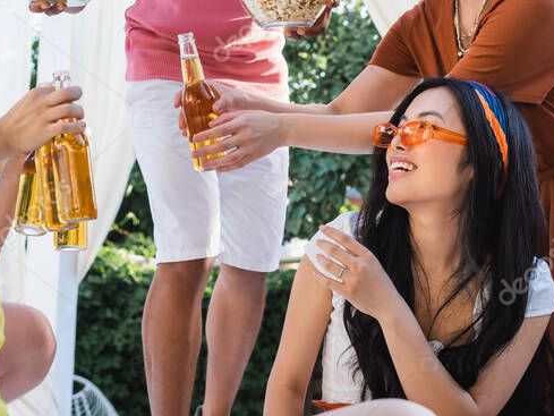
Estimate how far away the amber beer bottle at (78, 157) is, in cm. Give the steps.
Opposite edges: (59, 72), (78, 224)
Real span ≈ 28.2 cm
Span in the image = √((78 - 59)² + (224 - 72)²) = 153 px
Focal length ≈ 1100 px
Depth = focal length · real span / span in the image = 1100 · 28.2 / 153 = 202.7 cm
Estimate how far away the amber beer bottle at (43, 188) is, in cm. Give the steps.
Opposite edges: (44, 144), (44, 234)
Real span ≈ 16.6 cm
Span in the image = 234 - 144 = 90 px
Depth = focal length · real span / span in the image = 1100 · 16.6 / 90 = 202.9 cm
